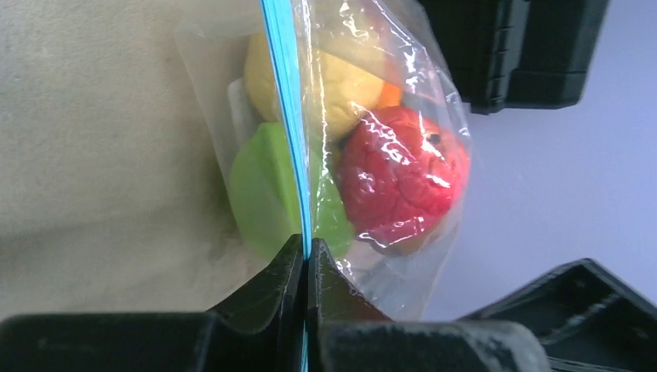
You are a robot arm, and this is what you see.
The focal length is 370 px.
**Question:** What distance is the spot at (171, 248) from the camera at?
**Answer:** 186 millimeters

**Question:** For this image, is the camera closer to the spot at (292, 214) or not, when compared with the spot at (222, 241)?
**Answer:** yes

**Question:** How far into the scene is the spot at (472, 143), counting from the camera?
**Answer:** 618 millimeters

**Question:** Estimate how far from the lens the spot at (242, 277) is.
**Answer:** 246 millimeters

